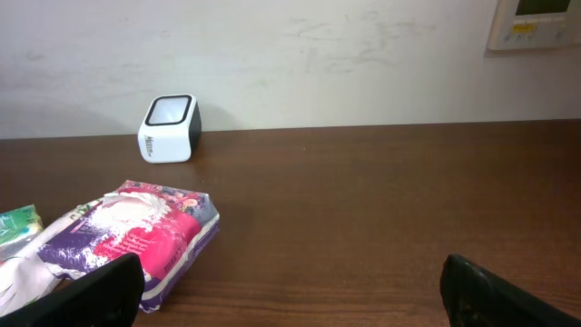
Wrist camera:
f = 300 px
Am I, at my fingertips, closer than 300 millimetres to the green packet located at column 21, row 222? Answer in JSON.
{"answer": false}

